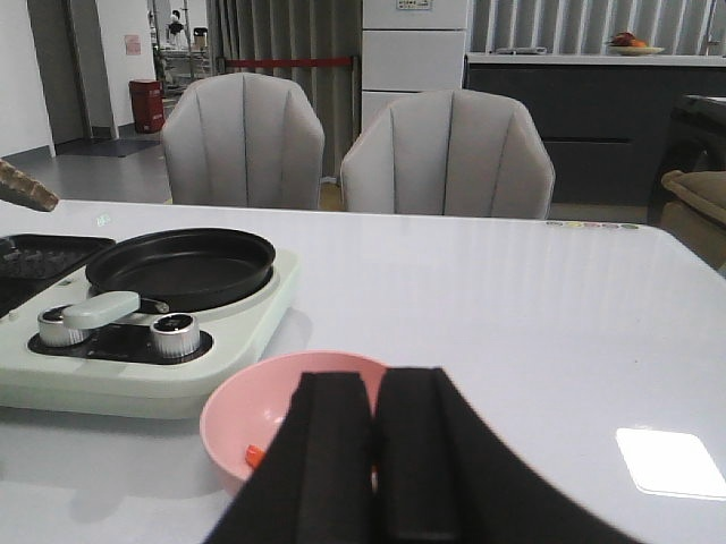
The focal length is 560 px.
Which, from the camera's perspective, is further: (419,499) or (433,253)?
(433,253)

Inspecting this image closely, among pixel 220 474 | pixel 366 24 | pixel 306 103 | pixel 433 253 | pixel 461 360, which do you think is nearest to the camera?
pixel 220 474

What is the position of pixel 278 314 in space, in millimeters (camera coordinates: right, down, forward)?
(-72, 49, 494)

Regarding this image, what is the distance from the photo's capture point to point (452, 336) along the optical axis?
1.786ft

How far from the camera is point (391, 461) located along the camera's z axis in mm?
85

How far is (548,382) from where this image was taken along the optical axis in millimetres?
471

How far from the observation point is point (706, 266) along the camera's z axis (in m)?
0.716

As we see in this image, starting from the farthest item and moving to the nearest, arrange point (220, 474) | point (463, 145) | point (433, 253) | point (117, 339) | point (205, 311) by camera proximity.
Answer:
point (463, 145) → point (433, 253) → point (205, 311) → point (117, 339) → point (220, 474)

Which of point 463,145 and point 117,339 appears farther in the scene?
point 463,145

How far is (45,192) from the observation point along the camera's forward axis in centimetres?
50.7

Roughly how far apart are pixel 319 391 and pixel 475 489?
36 mm

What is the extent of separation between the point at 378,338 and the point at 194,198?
1353 millimetres

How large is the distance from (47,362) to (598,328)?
0.485m

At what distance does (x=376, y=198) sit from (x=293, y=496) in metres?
1.263

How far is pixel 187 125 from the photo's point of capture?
171.0 centimetres

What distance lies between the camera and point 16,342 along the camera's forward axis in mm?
409

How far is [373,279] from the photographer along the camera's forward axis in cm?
67.1

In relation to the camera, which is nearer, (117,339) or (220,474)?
(220,474)

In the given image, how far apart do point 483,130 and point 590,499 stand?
1065 millimetres

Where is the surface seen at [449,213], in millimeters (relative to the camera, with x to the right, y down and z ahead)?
(219, -110, 1361)

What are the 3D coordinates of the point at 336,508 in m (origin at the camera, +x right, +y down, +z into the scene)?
(-0.003, 0.032, 0.072)

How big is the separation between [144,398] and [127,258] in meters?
0.208

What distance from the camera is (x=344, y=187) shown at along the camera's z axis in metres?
1.298
